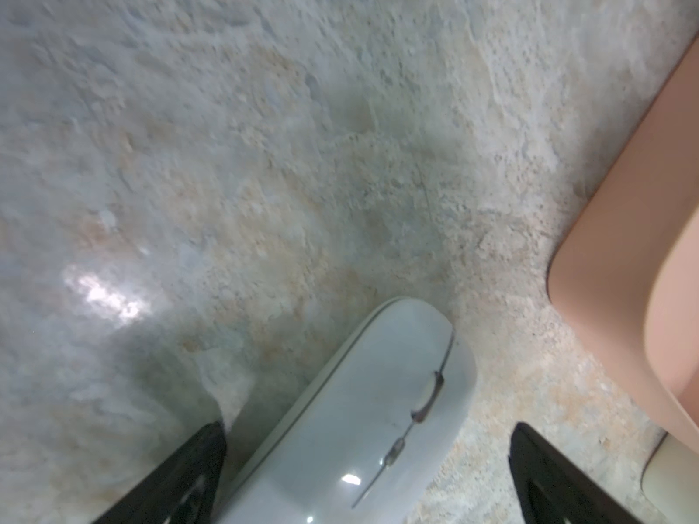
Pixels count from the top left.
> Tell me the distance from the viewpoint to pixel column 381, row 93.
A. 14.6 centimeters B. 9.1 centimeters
B.
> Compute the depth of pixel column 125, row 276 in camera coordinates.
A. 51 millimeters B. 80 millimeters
B.
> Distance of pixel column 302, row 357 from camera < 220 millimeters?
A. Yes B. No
A.
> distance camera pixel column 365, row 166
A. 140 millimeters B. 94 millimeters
B.
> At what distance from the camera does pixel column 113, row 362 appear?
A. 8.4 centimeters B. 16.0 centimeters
A.
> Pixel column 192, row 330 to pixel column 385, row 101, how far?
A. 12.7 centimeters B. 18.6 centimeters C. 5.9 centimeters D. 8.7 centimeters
D.
